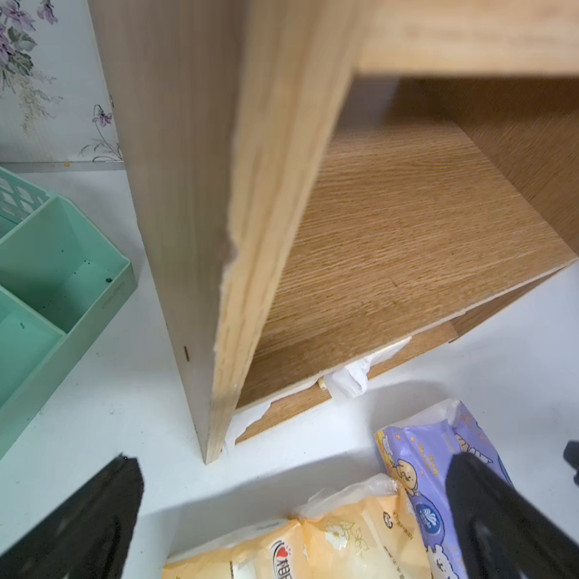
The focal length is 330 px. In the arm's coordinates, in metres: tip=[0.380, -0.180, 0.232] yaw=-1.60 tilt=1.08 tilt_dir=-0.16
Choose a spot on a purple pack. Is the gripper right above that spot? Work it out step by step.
Purple pack: pixel (419, 445)
Spot straight below the gripper: (231, 501)
Gap right in the image ~ 0.159 m
Gap up in the image ~ 0.041 m
Image right, in the arm's axes = (cos(yaw), sin(yaw)) = (cos(-1.60), sin(-1.60)) = (-0.029, -1.000)
Image up, in the arm's axes = (-sin(yaw), cos(yaw)) = (1.000, -0.029)
Move = gap right * image right + gap up * image up = 0.159 * (-0.029, -1.000) + 0.041 * (1.000, -0.029) = (0.036, -0.160) m
Goal = tip + move = (0.380, -0.180) + (0.036, -0.160) = (0.416, -0.340) m
Length of the move = sqrt(0.036**2 + (-0.160)**2) = 0.164 m
Lined up (within 0.02 m)? 0.164 >= 0.02, so no
